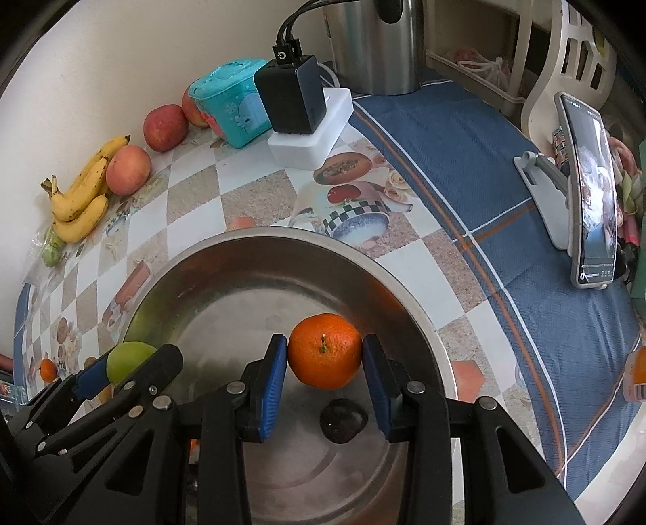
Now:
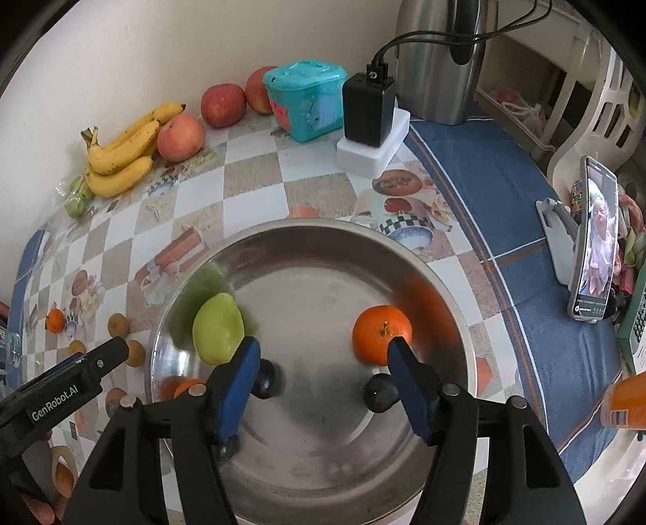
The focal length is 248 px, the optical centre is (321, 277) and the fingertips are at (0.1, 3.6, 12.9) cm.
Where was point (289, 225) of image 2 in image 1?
[218, 242]
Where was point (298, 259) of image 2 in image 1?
[236, 277]
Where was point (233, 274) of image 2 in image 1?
[177, 303]
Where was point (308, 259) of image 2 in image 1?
[246, 275]
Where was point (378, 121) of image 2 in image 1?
[302, 105]
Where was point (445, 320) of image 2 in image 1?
[407, 325]
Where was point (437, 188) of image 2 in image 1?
[390, 164]
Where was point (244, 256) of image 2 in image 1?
[183, 283]
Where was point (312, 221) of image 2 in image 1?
[241, 233]
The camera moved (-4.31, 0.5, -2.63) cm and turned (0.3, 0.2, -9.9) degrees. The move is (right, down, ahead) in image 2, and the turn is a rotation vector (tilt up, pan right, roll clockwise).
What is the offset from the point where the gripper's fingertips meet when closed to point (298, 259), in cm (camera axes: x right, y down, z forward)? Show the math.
Match in image 1: (236, 277)
Lens distortion: small
Without the rotation = (236, 277) rotated by (-0.3, -0.2, 9.9) degrees = (236, 264)
Parallax in x = 236 - 298 = -62 px
Pixels from centre = 236 - 321 = -85 px
Depth = (focal length · move right - pixels from centre · move ahead) / parallax = (248 · (-4.31) - (-85) · (-2.63)) / (-62) = (-1068.88 - 223.55) / (-62) = -1292.43 / (-62) = 20.8 cm
Right of the camera = (x - centre x) · depth / focal length = (298 - 321) · 20.8 / 248 = -1.9 cm
Down from the camera = (y - centre y) · depth / focal length = (259 - 277) · 20.8 / 248 = -1.5 cm
Offset = (right, down, depth) - fingertips = (-1.9, -1.5, 20.8) - (0.1, 3.6, 12.9) = (-2.0, -5.1, 7.9) cm
Would the fingertips close on that exact spot? no
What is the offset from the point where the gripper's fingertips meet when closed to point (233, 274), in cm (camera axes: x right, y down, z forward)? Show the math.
Match in image 1: (177, 303)
Lens distortion: too large to triangulate
Depth by eye ≈ 19.4 cm
Right of the camera ≈ -7.2 cm
Down from the camera ≈ -0.3 cm
Offset = (right, down, depth) - fingertips = (-7.2, -0.3, 19.4) - (0.1, 3.6, 12.9) = (-7.3, -3.9, 6.5) cm
Would the fingertips close on that exact spot? no
